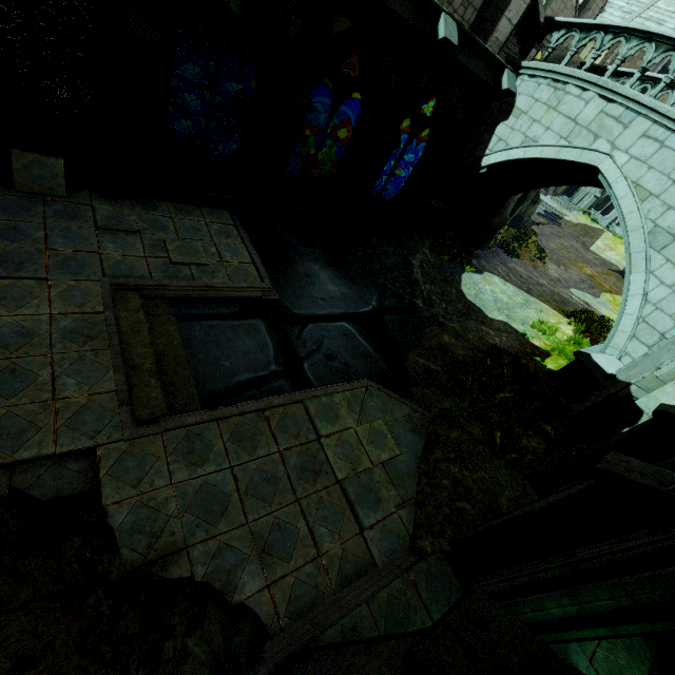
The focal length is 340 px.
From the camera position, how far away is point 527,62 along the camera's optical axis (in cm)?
1019

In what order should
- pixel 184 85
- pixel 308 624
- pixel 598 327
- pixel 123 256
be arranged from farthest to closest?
pixel 184 85 → pixel 598 327 → pixel 123 256 → pixel 308 624

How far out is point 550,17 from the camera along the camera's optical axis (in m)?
9.85

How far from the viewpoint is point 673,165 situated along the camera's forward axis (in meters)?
8.05

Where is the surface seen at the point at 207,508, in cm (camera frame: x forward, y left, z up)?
(456, 176, -232)

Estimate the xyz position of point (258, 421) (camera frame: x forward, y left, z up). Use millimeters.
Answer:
(5750, 1339, -1429)

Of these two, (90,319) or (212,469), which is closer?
(212,469)

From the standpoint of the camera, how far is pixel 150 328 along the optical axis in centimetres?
620

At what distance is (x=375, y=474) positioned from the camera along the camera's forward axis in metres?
6.01

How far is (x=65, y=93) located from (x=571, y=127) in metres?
21.2

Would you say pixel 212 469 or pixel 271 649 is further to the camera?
pixel 212 469

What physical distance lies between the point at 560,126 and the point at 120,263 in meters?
12.1

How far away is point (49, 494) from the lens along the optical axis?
13.1ft

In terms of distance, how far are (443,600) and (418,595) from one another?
0.42 m

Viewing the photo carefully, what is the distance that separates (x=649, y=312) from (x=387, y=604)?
9.29m

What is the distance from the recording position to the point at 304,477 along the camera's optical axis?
545 centimetres

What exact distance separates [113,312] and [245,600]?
486 cm

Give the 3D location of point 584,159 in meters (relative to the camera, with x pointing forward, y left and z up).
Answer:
(9.38, -6.87, 4.94)

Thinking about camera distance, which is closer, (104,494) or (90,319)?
(104,494)

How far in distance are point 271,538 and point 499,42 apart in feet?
51.5

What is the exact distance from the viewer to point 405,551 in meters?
5.34

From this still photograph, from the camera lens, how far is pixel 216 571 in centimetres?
414

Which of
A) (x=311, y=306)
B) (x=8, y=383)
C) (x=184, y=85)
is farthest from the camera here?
(x=184, y=85)
